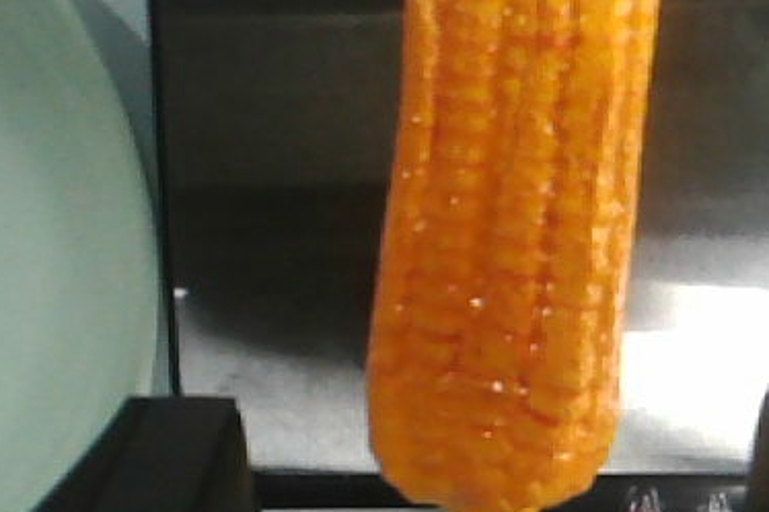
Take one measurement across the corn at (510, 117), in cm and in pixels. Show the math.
Physical span ≈ 3.5 cm
Edges: (402, 107), (642, 130)
Span in pixels = sqrt((642 - 402)^2 + (130 - 107)^2) = 241 px
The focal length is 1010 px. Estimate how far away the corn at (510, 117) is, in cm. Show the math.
Depth = focal length * physical span / span in pixels = 1010 * 3.5 / 241 = 14.7 cm
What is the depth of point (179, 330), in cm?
19.3
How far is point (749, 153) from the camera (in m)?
0.182
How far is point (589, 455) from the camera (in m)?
0.152
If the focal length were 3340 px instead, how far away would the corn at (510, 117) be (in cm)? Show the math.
Depth = focal length * physical span / span in pixels = 3340 * 3.5 / 241 = 48.5 cm
